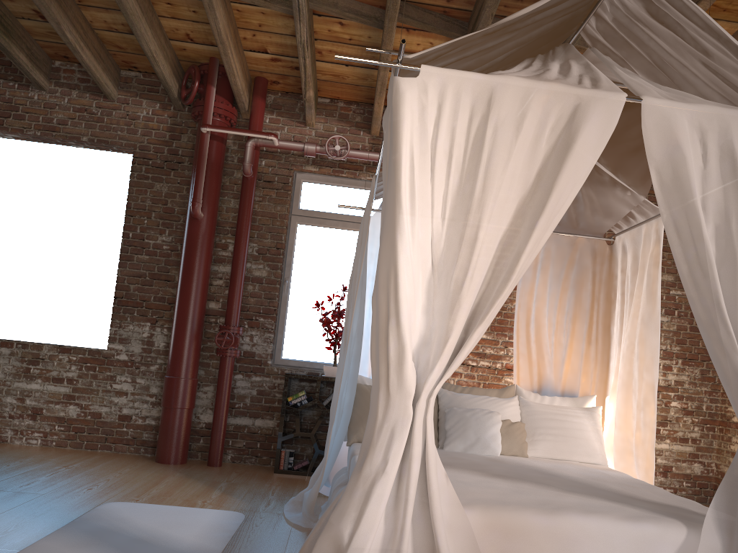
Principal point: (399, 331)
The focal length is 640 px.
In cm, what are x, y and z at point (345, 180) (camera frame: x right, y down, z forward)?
(-52, -140, 588)

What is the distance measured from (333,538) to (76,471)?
3218 millimetres

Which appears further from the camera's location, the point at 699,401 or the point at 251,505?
the point at 699,401

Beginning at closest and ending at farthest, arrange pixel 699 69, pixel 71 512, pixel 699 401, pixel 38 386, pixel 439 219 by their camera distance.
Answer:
pixel 439 219
pixel 699 69
pixel 71 512
pixel 38 386
pixel 699 401

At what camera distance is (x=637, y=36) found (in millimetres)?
2777

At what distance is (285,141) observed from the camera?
17.7 feet

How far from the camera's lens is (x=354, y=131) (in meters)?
5.84

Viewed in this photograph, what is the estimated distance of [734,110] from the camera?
2.40m

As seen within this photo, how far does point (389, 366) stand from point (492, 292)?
1.58 feet

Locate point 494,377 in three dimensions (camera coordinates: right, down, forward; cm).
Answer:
(86, 43, 586)

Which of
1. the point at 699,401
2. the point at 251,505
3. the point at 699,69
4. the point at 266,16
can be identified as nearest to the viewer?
the point at 699,69

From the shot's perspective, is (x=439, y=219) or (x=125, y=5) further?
(x=125, y=5)

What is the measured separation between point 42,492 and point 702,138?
406cm

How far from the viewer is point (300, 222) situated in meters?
5.83

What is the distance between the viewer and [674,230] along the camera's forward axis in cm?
243

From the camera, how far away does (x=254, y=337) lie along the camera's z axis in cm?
567

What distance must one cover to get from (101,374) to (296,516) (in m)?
2.69

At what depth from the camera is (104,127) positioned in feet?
18.5

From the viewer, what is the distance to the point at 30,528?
319 centimetres

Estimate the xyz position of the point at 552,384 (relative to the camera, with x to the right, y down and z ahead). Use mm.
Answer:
(1093, 384, 4570)

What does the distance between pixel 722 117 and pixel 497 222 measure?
37.6 inches

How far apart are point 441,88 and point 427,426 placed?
4.02 ft

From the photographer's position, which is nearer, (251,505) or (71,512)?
(71,512)
